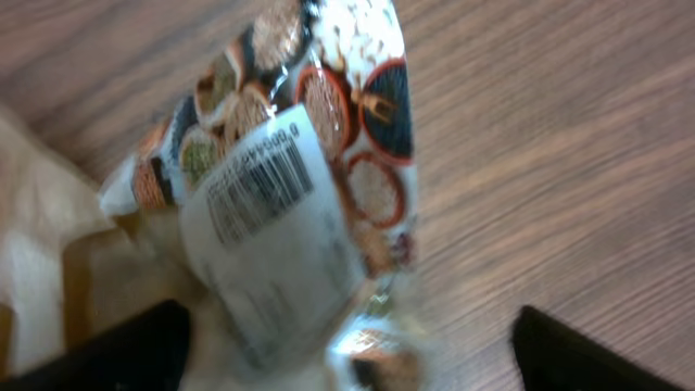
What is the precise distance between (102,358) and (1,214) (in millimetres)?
102

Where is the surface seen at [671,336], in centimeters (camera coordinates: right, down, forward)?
(16.1, 7.0, 17.4)

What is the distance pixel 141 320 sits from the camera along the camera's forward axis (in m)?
0.08

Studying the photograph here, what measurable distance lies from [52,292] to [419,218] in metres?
0.14

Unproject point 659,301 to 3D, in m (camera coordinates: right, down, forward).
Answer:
(0.154, 0.052, 0.173)

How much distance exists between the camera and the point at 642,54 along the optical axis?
168 mm

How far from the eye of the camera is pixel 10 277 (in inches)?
4.95

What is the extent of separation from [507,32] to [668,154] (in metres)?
0.10

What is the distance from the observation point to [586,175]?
16.4 centimetres

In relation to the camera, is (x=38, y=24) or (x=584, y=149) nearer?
(x=38, y=24)

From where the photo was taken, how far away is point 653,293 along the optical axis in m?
0.17

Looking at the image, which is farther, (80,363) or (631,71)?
(631,71)

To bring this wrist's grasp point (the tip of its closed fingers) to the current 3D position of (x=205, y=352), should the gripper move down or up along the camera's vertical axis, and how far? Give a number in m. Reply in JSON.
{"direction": "down", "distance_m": 0.026}

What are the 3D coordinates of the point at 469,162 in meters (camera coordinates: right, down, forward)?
(0.053, -0.015, 0.154)

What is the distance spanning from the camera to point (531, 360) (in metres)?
0.08

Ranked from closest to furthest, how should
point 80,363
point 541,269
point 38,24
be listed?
1. point 80,363
2. point 38,24
3. point 541,269

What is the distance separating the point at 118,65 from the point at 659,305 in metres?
0.26

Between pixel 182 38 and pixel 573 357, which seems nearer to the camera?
pixel 573 357

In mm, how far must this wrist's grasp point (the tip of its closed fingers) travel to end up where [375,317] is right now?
57

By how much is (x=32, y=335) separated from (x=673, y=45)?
11.98 inches

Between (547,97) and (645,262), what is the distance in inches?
3.76

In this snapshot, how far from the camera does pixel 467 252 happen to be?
0.508ft

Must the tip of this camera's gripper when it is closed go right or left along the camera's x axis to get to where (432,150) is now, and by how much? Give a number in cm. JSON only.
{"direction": "right", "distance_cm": 3.7}

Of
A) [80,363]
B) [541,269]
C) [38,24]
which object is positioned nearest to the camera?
[80,363]

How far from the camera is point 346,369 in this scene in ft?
0.48

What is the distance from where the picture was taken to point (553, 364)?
76 mm

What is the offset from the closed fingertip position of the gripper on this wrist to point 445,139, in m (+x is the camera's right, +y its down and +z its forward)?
(0.043, -0.058, 0.057)
